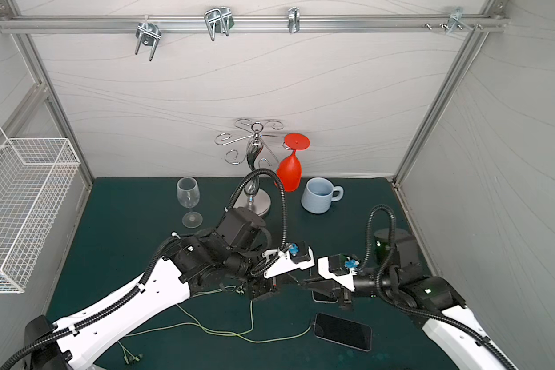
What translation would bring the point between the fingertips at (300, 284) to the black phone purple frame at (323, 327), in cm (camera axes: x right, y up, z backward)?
10.4, -16.2, -19.6
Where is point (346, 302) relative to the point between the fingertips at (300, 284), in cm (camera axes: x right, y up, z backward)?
7.1, -1.5, 7.5
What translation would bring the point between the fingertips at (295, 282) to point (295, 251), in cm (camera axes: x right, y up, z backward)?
-2.1, 7.9, 11.3
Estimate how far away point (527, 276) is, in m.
0.74
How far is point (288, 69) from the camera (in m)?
0.94
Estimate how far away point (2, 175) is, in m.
0.76
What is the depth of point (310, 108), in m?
1.04
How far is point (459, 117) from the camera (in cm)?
95.7
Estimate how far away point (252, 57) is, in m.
0.91
